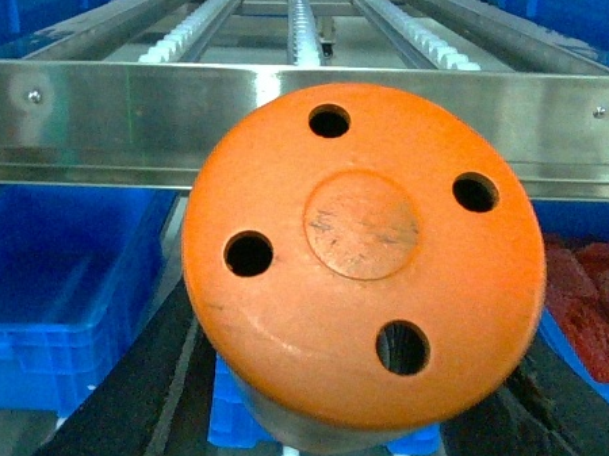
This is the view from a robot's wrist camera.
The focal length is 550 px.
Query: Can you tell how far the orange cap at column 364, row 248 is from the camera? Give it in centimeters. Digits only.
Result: 6.4
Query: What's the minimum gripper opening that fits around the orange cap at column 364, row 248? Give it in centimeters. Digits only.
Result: 4.4
